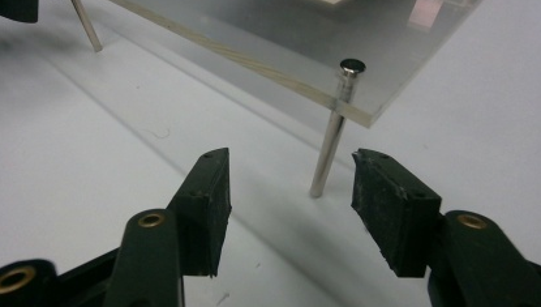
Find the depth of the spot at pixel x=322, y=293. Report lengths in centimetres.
It's 11.3 centimetres away.
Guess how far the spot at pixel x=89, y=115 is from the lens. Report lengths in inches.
Approximately 7.3 inches.
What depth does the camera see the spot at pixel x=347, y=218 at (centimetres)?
13.0 centimetres, roughly.
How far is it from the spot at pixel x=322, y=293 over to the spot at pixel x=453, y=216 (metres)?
Approximately 0.067 metres.
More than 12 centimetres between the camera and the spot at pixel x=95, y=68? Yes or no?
Yes
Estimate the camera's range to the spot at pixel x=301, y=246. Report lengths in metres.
Approximately 0.124 metres.
